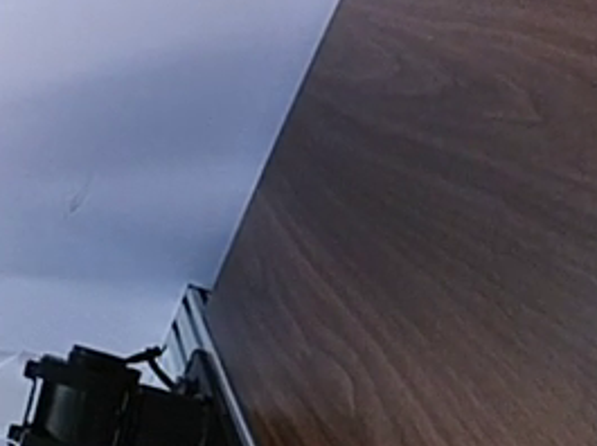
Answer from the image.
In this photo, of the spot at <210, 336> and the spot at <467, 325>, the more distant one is the spot at <210, 336>.
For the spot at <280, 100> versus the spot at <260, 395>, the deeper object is the spot at <280, 100>.
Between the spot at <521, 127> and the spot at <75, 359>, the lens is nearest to the spot at <521, 127>.
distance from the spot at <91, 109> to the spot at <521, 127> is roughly 44.4 centimeters
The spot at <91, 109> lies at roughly 68.5 centimeters from the camera.
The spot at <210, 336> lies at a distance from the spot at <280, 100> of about 23.4 centimeters.
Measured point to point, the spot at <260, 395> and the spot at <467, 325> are 22.9 centimeters apart.
